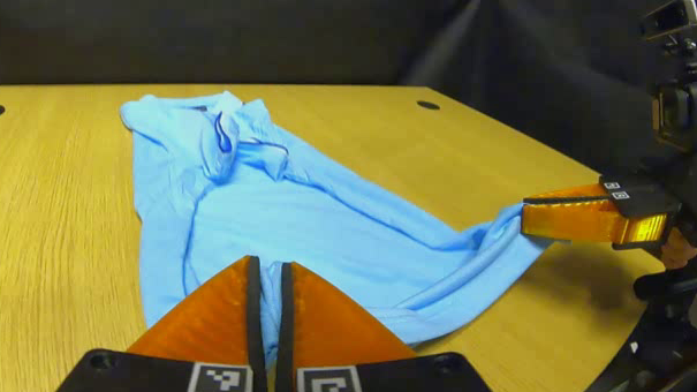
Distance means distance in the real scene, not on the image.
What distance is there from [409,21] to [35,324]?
34.17 inches

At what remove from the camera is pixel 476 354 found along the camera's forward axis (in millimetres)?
226

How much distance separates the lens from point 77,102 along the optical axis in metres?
0.42

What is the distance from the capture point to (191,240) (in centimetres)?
26.8

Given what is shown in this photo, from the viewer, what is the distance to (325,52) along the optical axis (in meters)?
0.69

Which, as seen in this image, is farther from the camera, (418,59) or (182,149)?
(418,59)

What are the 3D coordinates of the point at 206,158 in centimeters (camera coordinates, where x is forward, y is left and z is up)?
(34.9, 14.2, 4.0)

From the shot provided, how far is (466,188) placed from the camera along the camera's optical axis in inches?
17.41

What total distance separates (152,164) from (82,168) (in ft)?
0.25

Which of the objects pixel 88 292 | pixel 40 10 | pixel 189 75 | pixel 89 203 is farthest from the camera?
pixel 189 75

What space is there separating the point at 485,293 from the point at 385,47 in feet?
2.21

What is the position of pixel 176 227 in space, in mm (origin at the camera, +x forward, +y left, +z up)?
(269, 133, -33)

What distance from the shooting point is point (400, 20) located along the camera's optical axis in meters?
0.73

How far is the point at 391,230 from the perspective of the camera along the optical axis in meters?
0.33

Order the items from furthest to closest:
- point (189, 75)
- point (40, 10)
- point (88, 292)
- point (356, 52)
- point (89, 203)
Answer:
point (356, 52) > point (189, 75) > point (40, 10) > point (89, 203) > point (88, 292)

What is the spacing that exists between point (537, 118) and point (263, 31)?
695mm

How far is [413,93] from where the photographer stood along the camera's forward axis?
78.6 cm

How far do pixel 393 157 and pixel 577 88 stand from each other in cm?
62.0

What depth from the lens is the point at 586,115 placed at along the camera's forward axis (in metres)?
0.77

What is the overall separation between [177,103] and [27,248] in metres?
0.35

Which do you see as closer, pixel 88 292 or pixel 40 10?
pixel 88 292

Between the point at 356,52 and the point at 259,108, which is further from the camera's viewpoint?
the point at 356,52

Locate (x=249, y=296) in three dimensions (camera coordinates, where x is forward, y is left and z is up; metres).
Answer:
(0.122, 0.032, -0.041)
